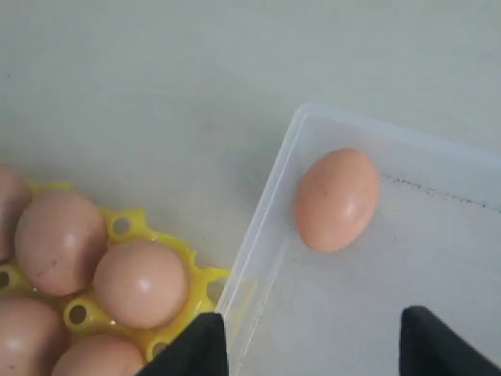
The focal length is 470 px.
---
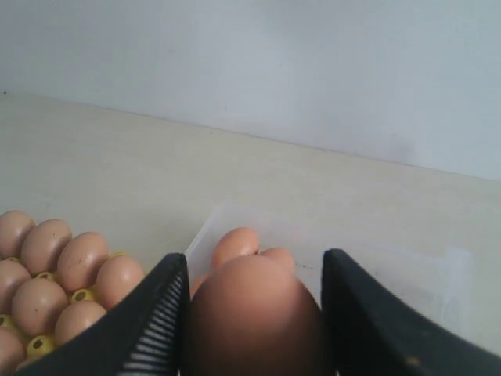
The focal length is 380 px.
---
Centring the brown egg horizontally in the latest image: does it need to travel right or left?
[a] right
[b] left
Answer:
[a] right
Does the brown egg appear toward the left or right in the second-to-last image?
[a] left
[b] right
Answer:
[b] right
